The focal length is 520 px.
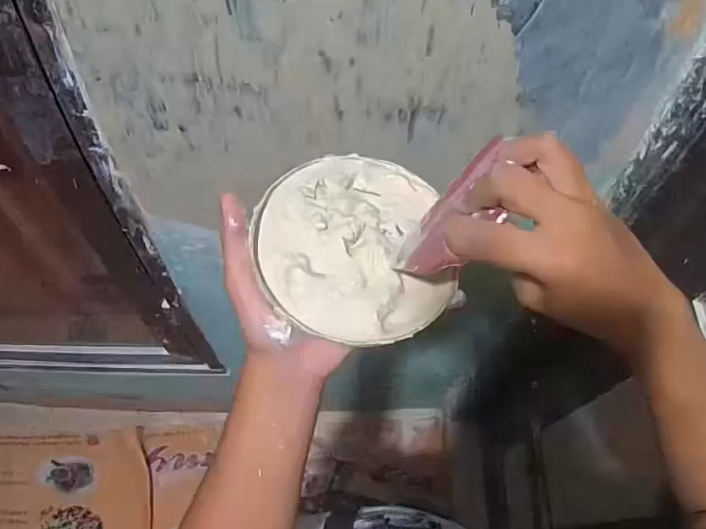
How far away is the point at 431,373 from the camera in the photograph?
138.6cm

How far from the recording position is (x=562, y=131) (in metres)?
0.502

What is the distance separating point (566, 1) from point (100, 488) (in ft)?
5.318

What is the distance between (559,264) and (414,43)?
252mm

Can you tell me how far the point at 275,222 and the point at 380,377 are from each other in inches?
43.48

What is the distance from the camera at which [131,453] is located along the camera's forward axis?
4.494 ft

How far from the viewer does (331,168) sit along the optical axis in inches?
15.53

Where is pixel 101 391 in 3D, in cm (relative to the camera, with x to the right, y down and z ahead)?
(-65.0, 31.0, 119.6)

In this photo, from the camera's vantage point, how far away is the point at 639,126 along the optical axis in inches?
18.78

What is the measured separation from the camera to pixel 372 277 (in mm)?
358

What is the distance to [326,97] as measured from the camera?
18.36 inches

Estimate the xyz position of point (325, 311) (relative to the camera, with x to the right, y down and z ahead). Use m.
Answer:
(-0.018, 0.030, 0.341)

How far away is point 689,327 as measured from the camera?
0.877 ft

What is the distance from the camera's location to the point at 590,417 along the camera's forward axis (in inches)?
31.16

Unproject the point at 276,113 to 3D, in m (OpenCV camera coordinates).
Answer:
(-0.074, -0.146, 0.485)
